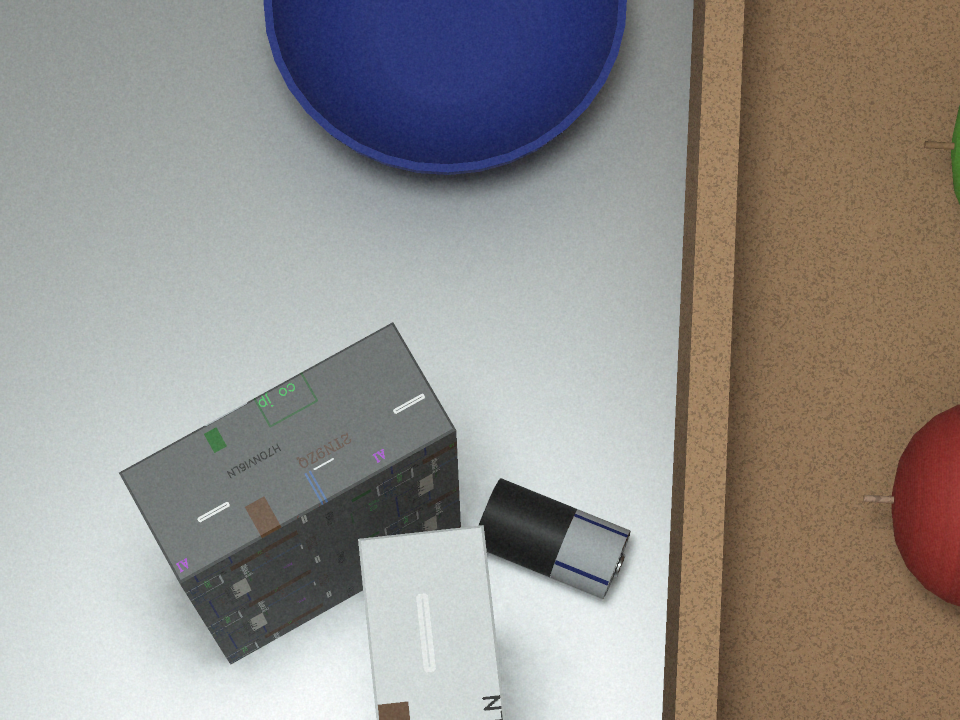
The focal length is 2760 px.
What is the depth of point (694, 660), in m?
0.899
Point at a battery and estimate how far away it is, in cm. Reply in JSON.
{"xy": [553, 538], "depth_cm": 96.0}
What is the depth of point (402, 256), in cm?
101.3
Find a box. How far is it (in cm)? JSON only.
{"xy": [300, 490], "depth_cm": 82.0}
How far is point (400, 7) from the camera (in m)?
1.033
